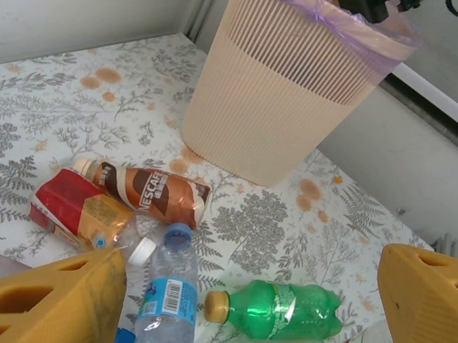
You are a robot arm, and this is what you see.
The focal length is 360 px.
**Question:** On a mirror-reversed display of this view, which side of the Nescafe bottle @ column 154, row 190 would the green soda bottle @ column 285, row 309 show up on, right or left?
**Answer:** left

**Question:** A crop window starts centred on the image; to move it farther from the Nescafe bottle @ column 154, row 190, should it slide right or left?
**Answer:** right

